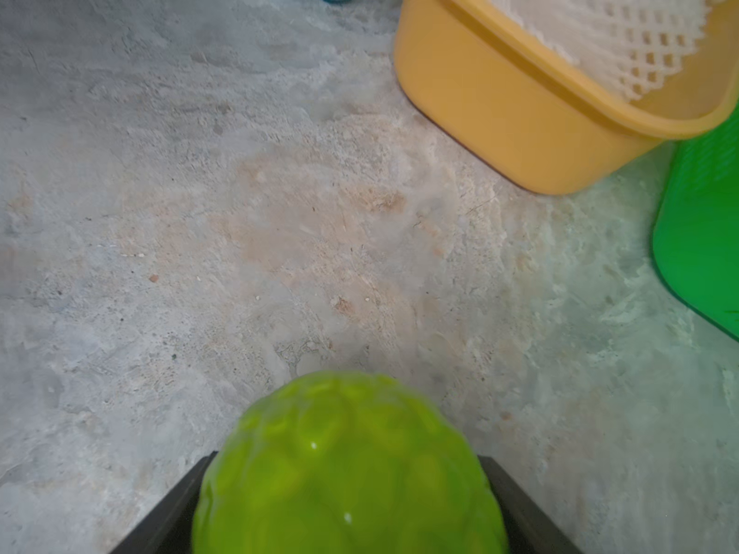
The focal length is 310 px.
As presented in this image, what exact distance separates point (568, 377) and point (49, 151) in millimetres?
284

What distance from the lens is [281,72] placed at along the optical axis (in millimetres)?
189

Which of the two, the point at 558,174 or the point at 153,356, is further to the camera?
the point at 558,174

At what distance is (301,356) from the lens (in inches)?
5.58

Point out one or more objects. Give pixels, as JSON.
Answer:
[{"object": "bright green bumpy custard apple", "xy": [347, 469]}]

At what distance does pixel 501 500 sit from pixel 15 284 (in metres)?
0.196

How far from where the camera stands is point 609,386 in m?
0.175

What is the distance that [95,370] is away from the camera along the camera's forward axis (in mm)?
120

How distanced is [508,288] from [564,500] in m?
0.098

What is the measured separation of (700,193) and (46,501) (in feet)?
1.094

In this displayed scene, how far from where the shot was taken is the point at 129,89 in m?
0.163

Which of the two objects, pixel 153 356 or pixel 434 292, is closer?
pixel 153 356

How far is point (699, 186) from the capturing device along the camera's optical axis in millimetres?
189

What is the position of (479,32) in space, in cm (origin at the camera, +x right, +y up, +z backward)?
(4.6, 9.7, -14.1)

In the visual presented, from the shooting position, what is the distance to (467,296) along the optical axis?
0.564 ft

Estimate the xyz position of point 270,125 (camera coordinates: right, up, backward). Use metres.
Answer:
(-0.057, 0.080, -0.176)

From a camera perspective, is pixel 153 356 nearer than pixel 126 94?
Yes

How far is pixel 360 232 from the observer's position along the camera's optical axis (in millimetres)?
169
